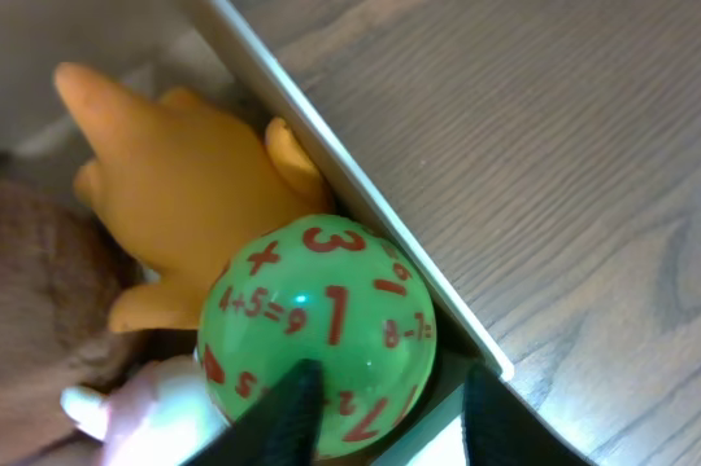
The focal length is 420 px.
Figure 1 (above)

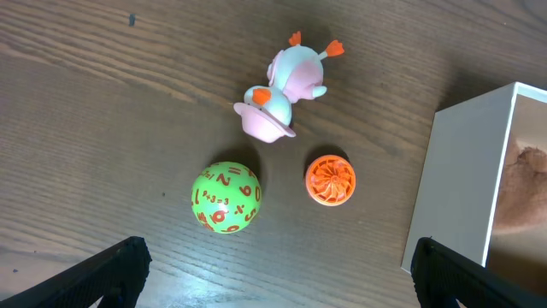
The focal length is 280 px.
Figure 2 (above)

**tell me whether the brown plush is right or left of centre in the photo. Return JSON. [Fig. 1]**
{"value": "left"}

